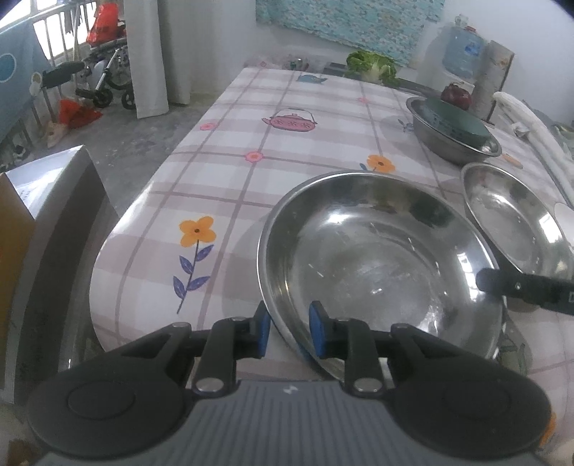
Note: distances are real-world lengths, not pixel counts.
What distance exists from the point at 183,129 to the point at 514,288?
4.777 feet

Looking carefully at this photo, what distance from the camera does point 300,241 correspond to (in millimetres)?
196

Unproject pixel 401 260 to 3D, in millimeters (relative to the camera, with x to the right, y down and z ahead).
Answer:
(90, 13, 202)

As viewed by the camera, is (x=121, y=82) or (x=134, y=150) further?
(x=121, y=82)

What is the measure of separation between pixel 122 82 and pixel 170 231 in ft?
7.32

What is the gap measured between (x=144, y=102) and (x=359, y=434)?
1.72 meters

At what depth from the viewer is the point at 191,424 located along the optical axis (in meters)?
0.05

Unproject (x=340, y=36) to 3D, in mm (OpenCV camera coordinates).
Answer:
(385, -1597, 1564)

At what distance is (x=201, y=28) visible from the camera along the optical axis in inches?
46.81

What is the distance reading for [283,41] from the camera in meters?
1.67

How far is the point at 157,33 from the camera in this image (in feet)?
3.18

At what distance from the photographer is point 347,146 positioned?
1.048 feet

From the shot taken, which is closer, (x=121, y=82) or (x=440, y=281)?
(x=440, y=281)

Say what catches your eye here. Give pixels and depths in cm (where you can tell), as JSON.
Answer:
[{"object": "cabbage", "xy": [373, 65], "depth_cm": 60.0}, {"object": "steel basin", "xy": [448, 151], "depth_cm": 30.7}, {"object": "checked tablecloth", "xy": [250, 179], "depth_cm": 26.6}, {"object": "wide steel bowl", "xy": [376, 257], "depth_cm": 20.3}, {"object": "water jug", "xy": [462, 50]}, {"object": "upturned green bowl", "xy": [459, 121], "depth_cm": 31.2}]

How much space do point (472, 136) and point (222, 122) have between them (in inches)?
13.91

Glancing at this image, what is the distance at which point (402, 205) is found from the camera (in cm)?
22.1

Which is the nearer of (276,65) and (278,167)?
(278,167)

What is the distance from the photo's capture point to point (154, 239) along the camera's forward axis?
8.15 inches
